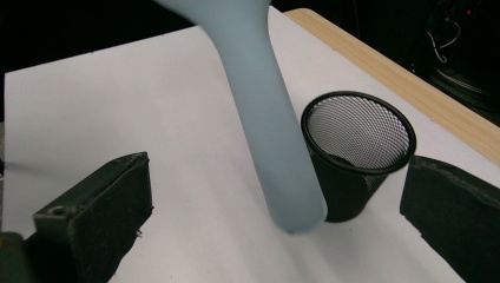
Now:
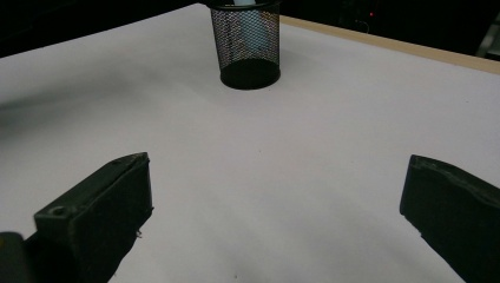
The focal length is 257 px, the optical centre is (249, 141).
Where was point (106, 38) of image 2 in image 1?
[159, 50]
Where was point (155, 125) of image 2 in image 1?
[203, 259]
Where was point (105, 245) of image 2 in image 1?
on the gripper
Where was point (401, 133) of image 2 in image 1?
out of view
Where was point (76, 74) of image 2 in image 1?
[121, 117]
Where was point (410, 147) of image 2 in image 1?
out of view
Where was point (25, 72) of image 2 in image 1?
[68, 95]
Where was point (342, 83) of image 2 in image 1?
hidden
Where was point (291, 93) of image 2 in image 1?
[376, 249]
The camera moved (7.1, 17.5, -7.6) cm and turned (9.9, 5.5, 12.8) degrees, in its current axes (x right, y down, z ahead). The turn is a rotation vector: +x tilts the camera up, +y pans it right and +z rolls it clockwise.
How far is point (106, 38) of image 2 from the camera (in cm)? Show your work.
Match in image 1: (159, 50)
Lens distortion: small
Without the rotation = (159, 50) rotated by (-9.9, -5.5, -12.8) degrees = (121, 119)
Shift in y = 119 - 38 = 81 px
Pixels from centre = 119 - 141 = -22 px
Depth = (focal length * move down - pixels from centre * move ahead) / shift = (257 * 17.5 - (-22) * (-7.6)) / 81 = (4497.5 - 167.2) / 81 = 4330.3 / 81 = 53.5 cm
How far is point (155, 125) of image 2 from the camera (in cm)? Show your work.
Match in image 1: (203, 259)
Lens distortion: small
Without the rotation = (203, 259) rotated by (-9.9, -5.5, -12.8) degrees = (207, 332)
Shift in y = 332 - 125 = 207 px
Pixels from centre = 332 - 141 = 191 px
Depth = (focal length * move down - pixels from centre * move ahead) / shift = (257 * 17.5 - 191 * (-7.6)) / 207 = (4497.5 - (-1451.6)) / 207 = 5949.1 / 207 = 28.7 cm
